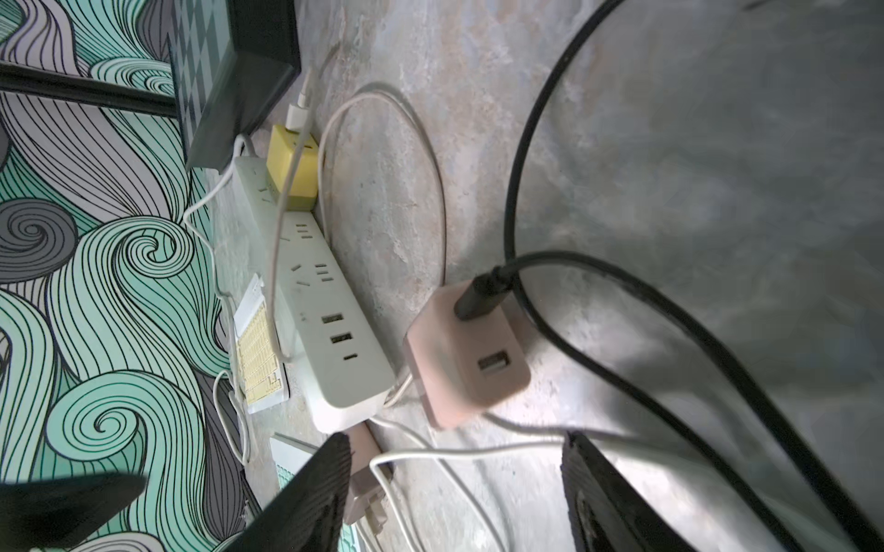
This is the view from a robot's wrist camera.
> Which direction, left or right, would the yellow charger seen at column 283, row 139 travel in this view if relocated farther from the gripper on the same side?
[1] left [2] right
1
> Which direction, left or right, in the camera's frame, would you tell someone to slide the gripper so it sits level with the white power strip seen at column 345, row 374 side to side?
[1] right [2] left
2
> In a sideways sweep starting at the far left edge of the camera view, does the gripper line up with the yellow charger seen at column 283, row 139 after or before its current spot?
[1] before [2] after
1
